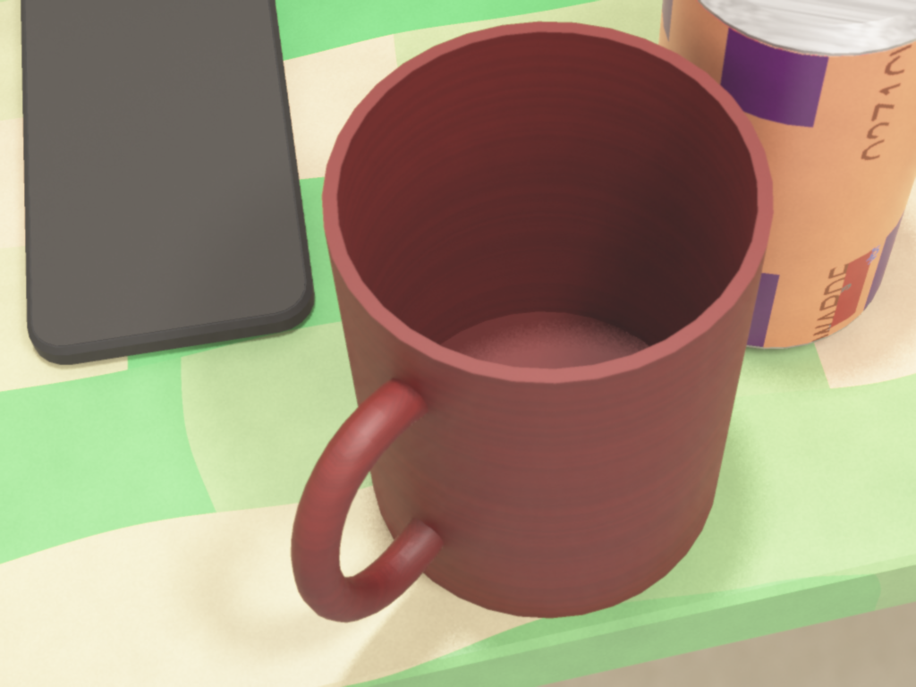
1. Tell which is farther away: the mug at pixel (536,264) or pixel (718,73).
the mug at pixel (536,264)
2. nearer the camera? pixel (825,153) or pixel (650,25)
pixel (825,153)
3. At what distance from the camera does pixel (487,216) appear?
approx. 392 millimetres
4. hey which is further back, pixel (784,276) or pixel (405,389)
pixel (784,276)
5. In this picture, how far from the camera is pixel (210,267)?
approx. 439 millimetres
